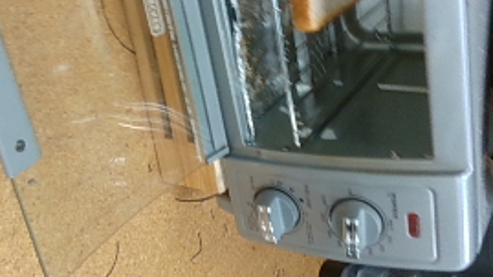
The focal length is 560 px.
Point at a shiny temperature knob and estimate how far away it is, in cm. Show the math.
Pixel: (277, 211)
Edges: (256, 196), (289, 230)
Span in the image = √((289 - 256)² + (230 - 196)²) = 47 px
True span ≈ 3.6 cm
Depth = focal length · true span / span in the image = 560 · 3.6 / 47 = 42.9 cm
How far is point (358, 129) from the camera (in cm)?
43.2
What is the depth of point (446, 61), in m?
0.351
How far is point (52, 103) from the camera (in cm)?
39.9
